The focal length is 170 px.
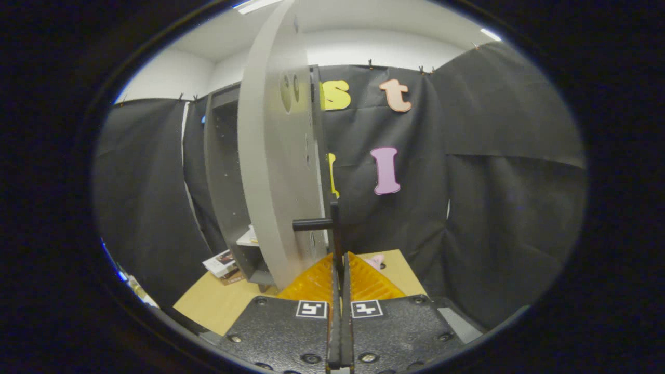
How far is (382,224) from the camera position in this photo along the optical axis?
107.6 centimetres

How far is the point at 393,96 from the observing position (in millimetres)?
895

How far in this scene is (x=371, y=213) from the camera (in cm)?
105.9

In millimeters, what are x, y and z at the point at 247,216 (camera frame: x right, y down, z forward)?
(-387, 114, 655)

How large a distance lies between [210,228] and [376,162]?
1.20 metres

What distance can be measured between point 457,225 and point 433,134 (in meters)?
0.70

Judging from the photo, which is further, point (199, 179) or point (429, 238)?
point (429, 238)

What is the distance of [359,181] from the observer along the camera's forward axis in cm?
101.4

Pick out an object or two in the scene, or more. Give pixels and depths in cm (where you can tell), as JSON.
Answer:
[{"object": "door handle", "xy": [335, 228]}, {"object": "short dark standoff", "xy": [310, 224]}, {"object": "small printed box", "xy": [221, 263], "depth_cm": 66.5}, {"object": "shoe cabinet door", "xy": [275, 171]}, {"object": "wooden table", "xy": [223, 304]}]

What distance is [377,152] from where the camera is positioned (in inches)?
38.32

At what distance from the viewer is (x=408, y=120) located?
0.92m

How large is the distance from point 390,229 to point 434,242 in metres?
0.39

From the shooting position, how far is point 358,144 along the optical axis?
0.97m

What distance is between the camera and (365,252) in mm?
1132

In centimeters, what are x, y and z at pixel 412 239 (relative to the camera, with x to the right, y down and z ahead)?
(53.7, 37.6, 109.4)

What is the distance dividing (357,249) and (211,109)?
120.6 cm

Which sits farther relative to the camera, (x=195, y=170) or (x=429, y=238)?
(x=429, y=238)
